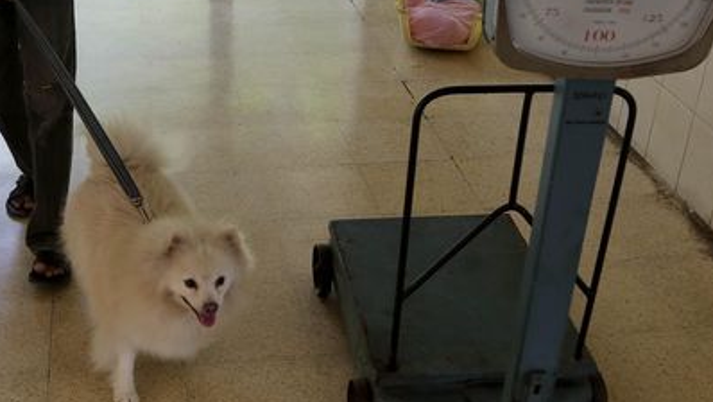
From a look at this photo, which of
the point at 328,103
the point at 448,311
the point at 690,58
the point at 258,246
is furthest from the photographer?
the point at 328,103

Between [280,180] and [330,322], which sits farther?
[280,180]

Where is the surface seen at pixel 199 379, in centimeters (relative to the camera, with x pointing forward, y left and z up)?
(227, 38, -43)

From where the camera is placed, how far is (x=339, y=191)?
3.04m

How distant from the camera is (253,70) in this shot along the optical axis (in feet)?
12.6

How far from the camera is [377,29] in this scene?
4.30 metres

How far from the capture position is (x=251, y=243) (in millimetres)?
2776

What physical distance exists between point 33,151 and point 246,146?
952 mm

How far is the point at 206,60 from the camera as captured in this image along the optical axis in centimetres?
391

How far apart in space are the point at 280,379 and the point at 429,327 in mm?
388

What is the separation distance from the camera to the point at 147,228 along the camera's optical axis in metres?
1.99

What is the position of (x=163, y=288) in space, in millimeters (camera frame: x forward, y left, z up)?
(1981, 407, -184)

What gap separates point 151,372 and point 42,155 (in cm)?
65

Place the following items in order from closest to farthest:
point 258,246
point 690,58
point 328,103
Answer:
1. point 690,58
2. point 258,246
3. point 328,103

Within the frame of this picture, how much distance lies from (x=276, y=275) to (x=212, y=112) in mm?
1049

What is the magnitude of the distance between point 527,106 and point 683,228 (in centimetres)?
114

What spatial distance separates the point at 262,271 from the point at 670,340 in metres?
1.10

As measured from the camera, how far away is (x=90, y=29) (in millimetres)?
4125

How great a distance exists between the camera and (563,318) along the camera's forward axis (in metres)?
1.72

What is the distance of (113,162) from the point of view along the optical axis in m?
2.08

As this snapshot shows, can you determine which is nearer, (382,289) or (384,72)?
(382,289)

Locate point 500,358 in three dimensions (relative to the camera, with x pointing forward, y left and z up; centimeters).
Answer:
(210, -32, -34)

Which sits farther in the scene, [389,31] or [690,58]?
[389,31]
